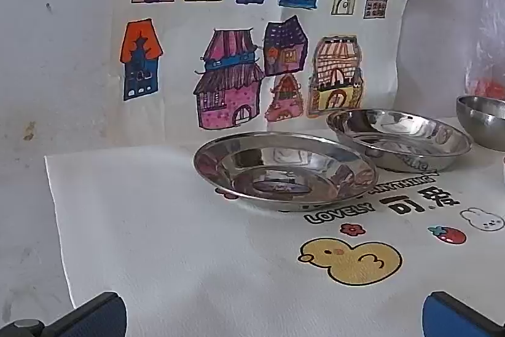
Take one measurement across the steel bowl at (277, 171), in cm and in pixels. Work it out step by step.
Real size ≈ 16.0 cm
Opposite edges: (196, 171), (376, 171)
Size in the image = 376 − 196 = 180 px
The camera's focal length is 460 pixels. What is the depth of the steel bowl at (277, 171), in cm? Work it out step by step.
Distance = focal length × real size ÷ size in the image = 460 × 16.0 ÷ 180 = 40.9 cm
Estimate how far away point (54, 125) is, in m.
0.427
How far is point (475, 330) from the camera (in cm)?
10.3
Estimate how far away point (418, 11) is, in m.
0.597
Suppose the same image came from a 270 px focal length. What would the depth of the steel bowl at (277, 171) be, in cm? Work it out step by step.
Distance = focal length × real size ÷ size in the image = 270 × 16.0 ÷ 180 = 24.0 cm
